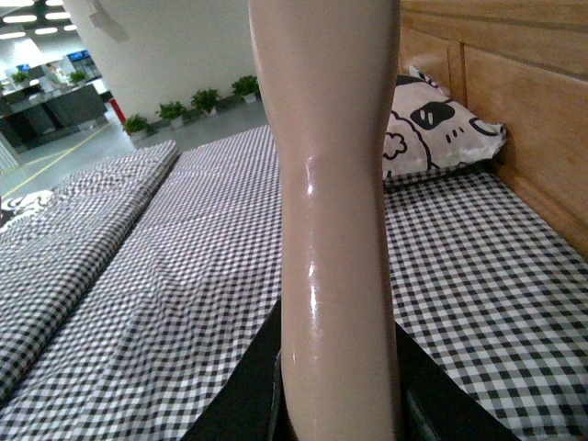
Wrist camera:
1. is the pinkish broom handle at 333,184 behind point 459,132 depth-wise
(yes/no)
no
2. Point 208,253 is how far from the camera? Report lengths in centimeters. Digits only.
89.2
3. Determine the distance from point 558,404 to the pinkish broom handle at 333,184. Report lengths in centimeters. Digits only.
46.4
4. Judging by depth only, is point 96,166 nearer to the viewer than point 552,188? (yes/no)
no
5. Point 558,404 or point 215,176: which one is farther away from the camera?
point 215,176
